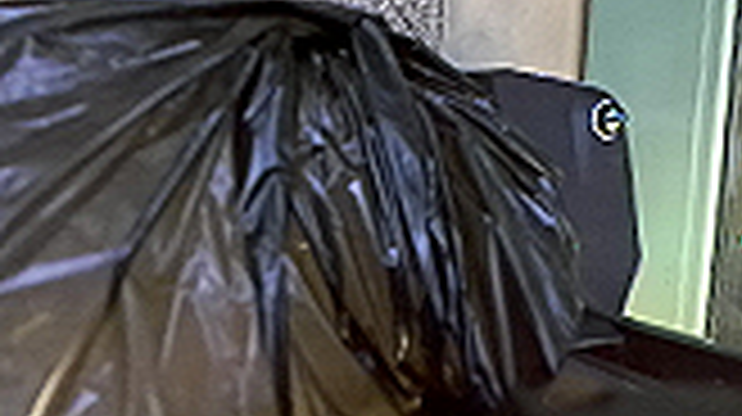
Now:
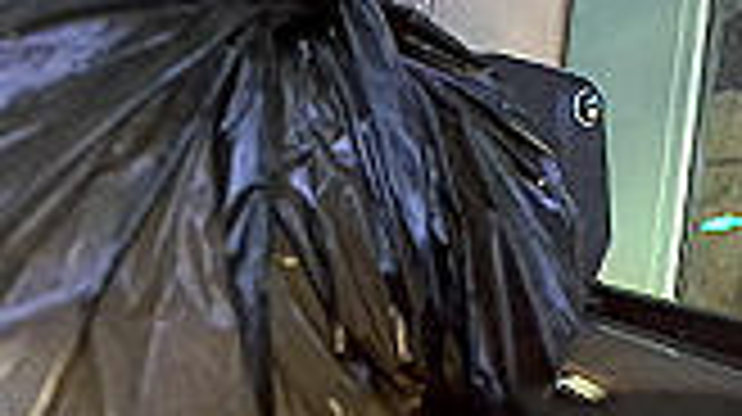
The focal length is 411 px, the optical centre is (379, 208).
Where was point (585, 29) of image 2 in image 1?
[606, 40]
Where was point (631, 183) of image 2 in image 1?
[659, 199]
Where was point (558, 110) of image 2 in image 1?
[575, 124]
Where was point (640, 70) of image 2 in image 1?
[665, 80]
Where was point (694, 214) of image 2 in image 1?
[730, 232]
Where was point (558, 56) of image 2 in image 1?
[576, 69]
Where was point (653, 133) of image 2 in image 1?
[682, 146]
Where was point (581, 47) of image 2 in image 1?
[601, 59]
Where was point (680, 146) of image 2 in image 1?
[712, 160]
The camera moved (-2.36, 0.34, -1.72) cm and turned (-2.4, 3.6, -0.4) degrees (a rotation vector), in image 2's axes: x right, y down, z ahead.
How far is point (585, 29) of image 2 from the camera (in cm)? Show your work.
Same point in image 1: (606, 40)
Lens distortion: small
With the camera's turn undone = (606, 40) rotated by (2.4, -3.6, 0.4) degrees = (578, 27)
Shift in x = 578 - 585 = -7 px, too small to triangulate
Depth ~ 86.4 cm
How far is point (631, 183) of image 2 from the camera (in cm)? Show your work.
Same point in image 1: (659, 199)
Lens distortion: small
With the camera's turn undone = (659, 199) rotated by (2.4, -3.6, 0.4) degrees = (623, 184)
Shift in x = 623 - 631 = -8 px, too small to triangulate
Depth ~ 76.0 cm
